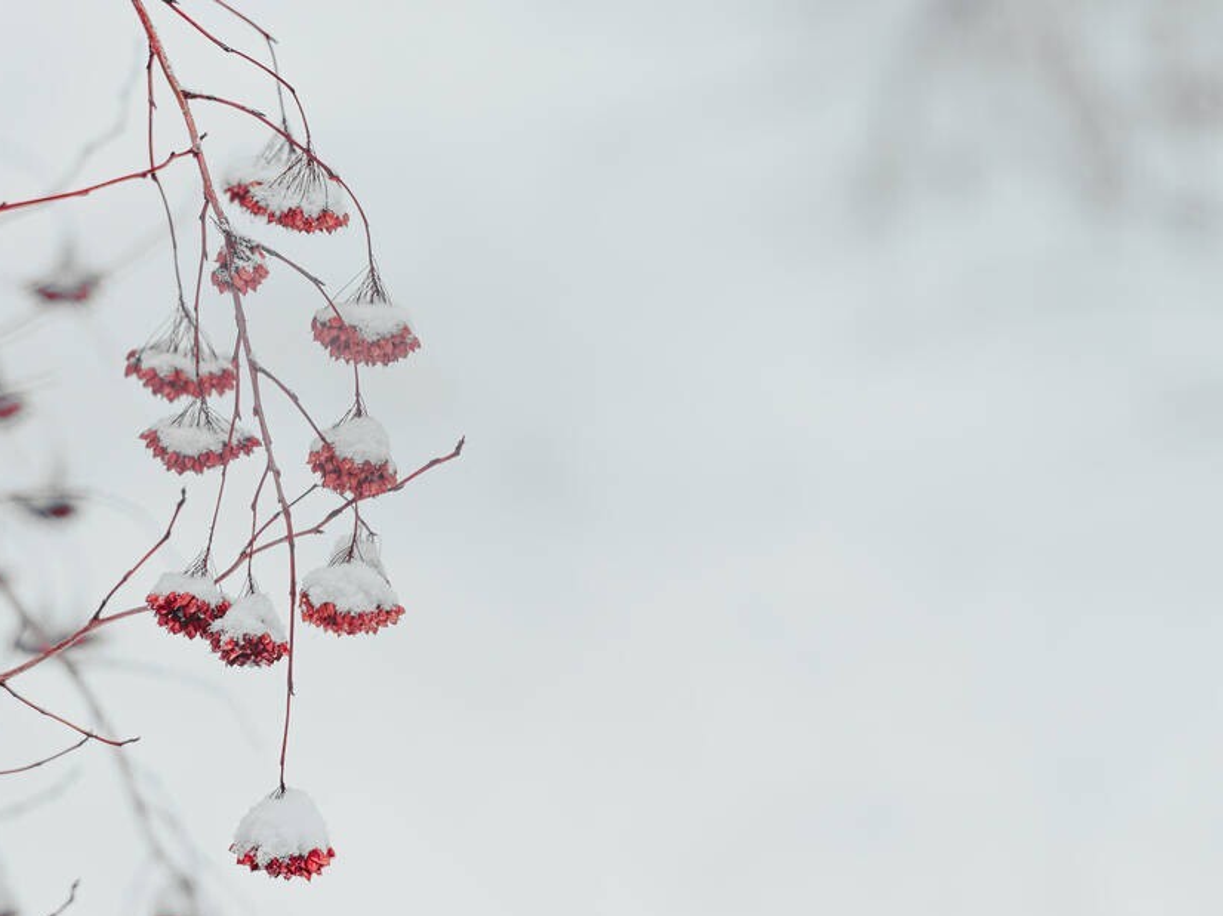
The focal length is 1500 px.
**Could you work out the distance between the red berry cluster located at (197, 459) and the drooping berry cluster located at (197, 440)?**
The straight-line distance between the red berry cluster located at (197, 459) and the drooping berry cluster located at (197, 440) is 1.1 cm.

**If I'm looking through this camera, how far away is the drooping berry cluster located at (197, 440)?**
The z-distance from the camera to the drooping berry cluster located at (197, 440) is 80.2 cm.

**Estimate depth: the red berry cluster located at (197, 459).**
In camera coordinates, the red berry cluster located at (197, 459) has a depth of 80.3 cm.

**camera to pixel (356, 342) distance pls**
Pixel (356, 342) has a depth from the camera of 79.4 cm.

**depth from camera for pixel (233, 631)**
The z-distance from the camera to pixel (233, 631) is 73.6 cm.

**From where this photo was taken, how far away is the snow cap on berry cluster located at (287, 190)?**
From the lens, the snow cap on berry cluster located at (287, 190) is about 78.2 cm away.

